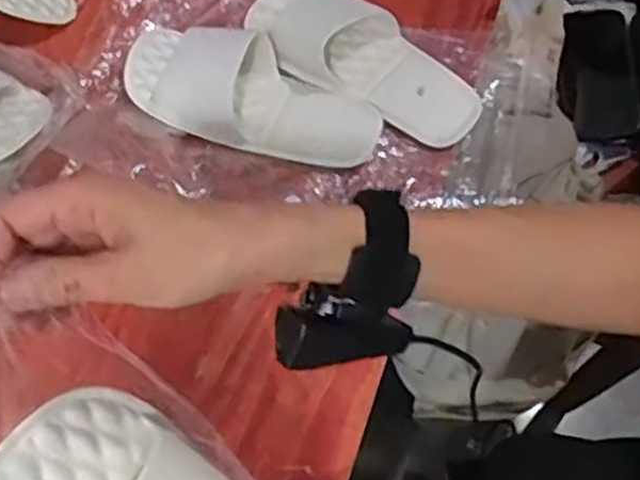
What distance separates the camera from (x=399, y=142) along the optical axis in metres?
0.691

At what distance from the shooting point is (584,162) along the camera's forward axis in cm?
80.8

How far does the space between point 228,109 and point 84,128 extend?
12.3 centimetres

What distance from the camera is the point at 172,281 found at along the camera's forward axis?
34.1 centimetres

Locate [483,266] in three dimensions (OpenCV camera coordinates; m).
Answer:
(0.078, 0.013, 0.363)

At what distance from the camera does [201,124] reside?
66.5 cm

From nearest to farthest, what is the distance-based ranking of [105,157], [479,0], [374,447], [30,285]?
1. [30,285]
2. [105,157]
3. [479,0]
4. [374,447]

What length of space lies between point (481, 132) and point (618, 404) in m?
0.641

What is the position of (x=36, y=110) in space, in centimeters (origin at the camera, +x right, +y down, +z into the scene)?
(-23.0, -10.5, 62.0)

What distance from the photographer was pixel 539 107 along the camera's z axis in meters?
0.774

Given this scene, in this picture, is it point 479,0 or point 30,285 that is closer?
point 30,285

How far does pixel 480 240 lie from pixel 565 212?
0.052m

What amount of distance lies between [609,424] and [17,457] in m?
1.008

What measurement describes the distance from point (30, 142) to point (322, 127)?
0.245 meters

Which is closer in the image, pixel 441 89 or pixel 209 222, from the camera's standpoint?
pixel 209 222

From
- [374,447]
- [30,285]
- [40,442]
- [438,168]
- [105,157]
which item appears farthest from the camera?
[374,447]

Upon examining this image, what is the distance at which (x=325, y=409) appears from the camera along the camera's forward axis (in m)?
0.570

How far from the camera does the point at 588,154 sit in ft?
2.658

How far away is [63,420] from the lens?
380 mm

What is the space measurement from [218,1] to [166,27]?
59 mm

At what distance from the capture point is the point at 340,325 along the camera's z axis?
0.395 metres

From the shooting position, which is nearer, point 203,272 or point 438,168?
point 203,272

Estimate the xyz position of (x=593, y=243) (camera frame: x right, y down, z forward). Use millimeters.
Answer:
(132, 2, 364)
